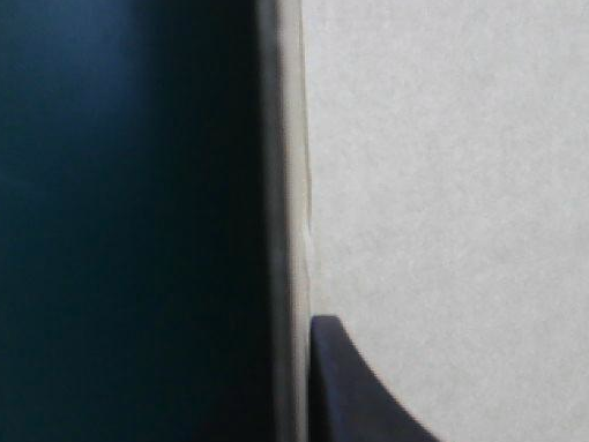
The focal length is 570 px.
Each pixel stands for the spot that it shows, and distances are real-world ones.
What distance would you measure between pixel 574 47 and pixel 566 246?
7.2 cm

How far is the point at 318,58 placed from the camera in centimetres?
17.9

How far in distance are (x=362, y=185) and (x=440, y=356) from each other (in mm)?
73

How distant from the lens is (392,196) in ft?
0.640

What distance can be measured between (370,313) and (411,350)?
23mm

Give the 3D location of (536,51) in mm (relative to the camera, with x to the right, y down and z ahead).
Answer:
(83, -58, 196)

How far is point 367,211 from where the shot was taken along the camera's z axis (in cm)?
19.4

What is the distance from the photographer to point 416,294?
0.206m

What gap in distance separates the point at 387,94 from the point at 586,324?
0.402ft

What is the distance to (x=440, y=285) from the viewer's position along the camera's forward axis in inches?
8.18

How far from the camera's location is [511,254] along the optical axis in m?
0.210

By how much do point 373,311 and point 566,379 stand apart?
0.289 feet

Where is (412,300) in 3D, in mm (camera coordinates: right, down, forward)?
(43, 29, 206)

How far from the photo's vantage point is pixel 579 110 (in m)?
0.203

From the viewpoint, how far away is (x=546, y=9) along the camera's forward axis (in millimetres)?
193

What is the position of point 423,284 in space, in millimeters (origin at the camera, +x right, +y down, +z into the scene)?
(46, 23, 206)

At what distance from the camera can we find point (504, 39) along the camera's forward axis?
192 mm
